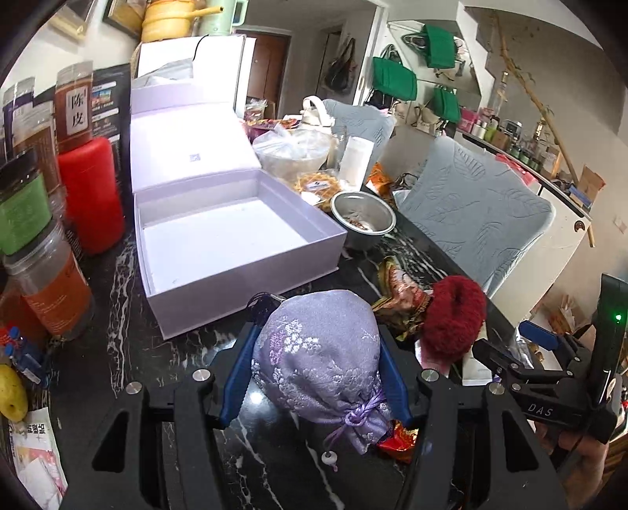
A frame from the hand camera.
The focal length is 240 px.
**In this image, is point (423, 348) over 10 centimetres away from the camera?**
yes

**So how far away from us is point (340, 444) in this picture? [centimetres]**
15

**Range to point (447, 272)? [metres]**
0.36

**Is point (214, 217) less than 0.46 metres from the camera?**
yes

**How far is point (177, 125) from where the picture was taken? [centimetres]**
34

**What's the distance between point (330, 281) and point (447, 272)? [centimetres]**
21

